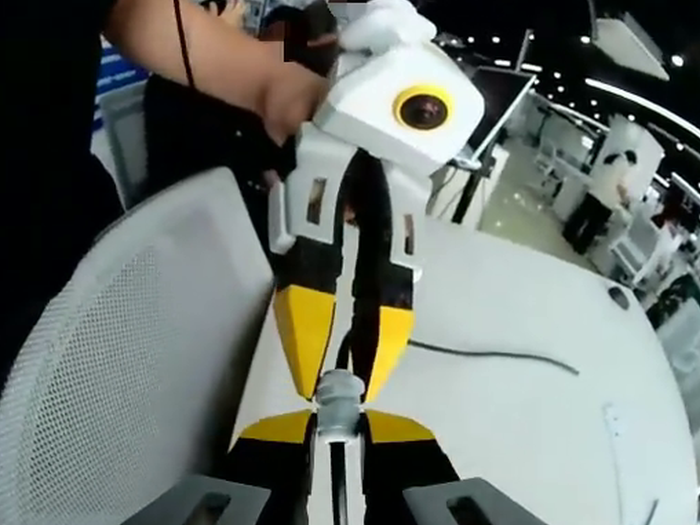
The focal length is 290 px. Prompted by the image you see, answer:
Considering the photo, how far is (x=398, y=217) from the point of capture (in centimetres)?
15.2

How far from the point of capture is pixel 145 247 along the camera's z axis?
0.210m

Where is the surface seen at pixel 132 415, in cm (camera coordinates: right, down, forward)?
(-17.5, 12.5, 16.4)

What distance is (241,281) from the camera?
0.336m

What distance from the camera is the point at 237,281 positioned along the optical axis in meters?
0.330

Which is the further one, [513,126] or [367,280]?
[513,126]

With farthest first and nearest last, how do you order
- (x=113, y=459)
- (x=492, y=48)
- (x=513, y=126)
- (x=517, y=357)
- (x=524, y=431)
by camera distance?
(x=513, y=126)
(x=492, y=48)
(x=517, y=357)
(x=524, y=431)
(x=113, y=459)

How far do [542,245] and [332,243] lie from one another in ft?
10.204

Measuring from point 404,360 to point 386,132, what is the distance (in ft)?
0.916

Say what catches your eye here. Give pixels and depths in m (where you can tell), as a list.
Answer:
- gland (339,397): 0.111 m
- cable (339,506)

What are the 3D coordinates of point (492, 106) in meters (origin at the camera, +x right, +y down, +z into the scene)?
(0.317, -0.339, 0.517)

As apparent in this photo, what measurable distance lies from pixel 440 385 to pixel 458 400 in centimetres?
3.0

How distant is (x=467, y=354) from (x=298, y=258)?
326 mm

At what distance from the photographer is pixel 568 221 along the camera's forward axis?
118.12 inches

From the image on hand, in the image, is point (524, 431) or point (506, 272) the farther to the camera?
point (506, 272)

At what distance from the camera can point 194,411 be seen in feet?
0.742

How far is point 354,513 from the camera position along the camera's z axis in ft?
0.620

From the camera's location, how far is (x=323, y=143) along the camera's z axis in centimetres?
13.8
